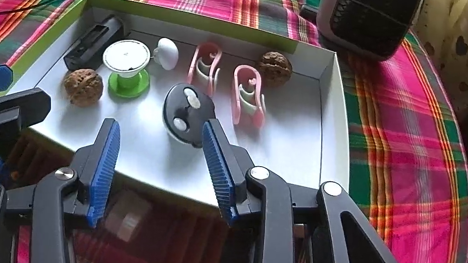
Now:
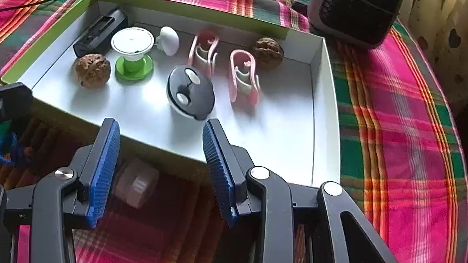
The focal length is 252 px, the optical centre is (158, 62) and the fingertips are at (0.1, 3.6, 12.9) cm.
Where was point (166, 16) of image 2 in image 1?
[165, 26]
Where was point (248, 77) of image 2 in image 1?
[253, 97]
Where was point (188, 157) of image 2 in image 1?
[184, 195]
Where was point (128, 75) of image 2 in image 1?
[122, 92]
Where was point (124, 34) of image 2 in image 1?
[117, 48]
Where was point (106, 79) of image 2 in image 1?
[98, 96]
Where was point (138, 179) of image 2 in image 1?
[129, 216]
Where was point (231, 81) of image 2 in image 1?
[234, 101]
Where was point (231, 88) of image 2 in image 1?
[235, 109]
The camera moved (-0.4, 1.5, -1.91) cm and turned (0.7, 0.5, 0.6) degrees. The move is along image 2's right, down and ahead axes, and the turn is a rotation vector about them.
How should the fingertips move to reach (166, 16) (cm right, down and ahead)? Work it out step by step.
Match in image 1: (165, 26)
Lens distortion: small
Without the rotation = (165, 26) rotated by (-0.7, -0.5, -0.6) degrees = (162, 29)
Shift in y = 29 - 16 = 13 px
Pixels from centre = 29 - 62 = -33 px
Depth = (focal length × move down - pixels from centre × move ahead) / shift = (252 × 1.5 - (-33) × (-1.91)) / 13 = (378 - 63.03) / 13 = 314.97 / 13 = 24.2 cm
Right of the camera = (x - centre x) × depth / focal length = (166 - 158) × 24.2 / 252 = 0.8 cm
Down from the camera = (y - centre y) × depth / focal length = (16 - 62) × 24.2 / 252 = -4.4 cm
Offset = (right, down, depth) - fingertips = (0.8, -4.4, 24.2) - (0.1, 3.6, 12.9) = (0.7, -8.0, 11.3) cm
Would closing now pinch that exact spot? no
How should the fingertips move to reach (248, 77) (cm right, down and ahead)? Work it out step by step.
Match in image 1: (253, 97)
Lens distortion: small
Without the rotation = (253, 97) rotated by (-0.7, -0.5, -0.6) degrees = (251, 99)
Shift in y = 99 - 77 = 22 px
Pixels from centre = 99 - 62 = 37 px
Depth = (focal length × move down - pixels from centre × move ahead) / shift = (252 × 1.5 - 37 × (-1.91)) / 22 = (378 - (-70.67)) / 22 = 448.67 / 22 = 20.4 cm
Right of the camera ≈ 7.7 cm
Down from the camera ≈ 1.3 cm
Offset = (right, down, depth) - fingertips = (7.7, 1.3, 20.4) - (0.1, 3.6, 12.9) = (7.6, -2.3, 7.5) cm
Would closing now pinch that exact spot? no
